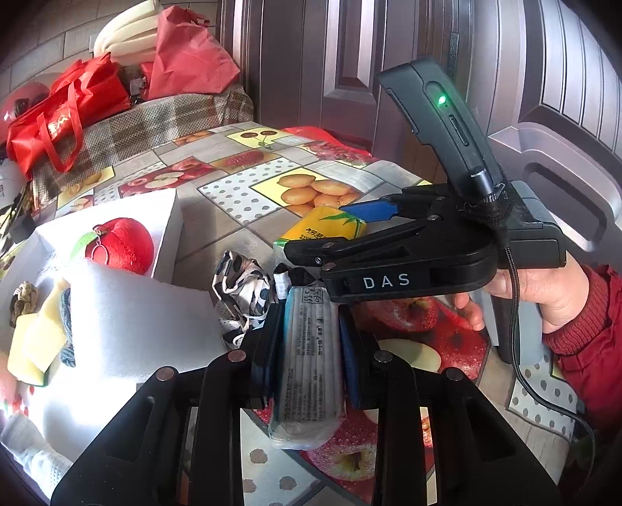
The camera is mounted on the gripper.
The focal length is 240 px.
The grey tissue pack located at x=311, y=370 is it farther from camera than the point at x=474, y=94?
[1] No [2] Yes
[1] No
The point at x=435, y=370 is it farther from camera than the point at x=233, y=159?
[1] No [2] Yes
[1] No
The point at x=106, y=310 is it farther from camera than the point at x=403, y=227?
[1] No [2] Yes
[1] No
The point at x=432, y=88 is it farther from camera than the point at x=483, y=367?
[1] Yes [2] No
[2] No
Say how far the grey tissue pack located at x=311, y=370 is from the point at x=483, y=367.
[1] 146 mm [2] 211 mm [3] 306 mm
[1] 146 mm
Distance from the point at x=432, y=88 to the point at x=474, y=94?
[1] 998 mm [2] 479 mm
[2] 479 mm
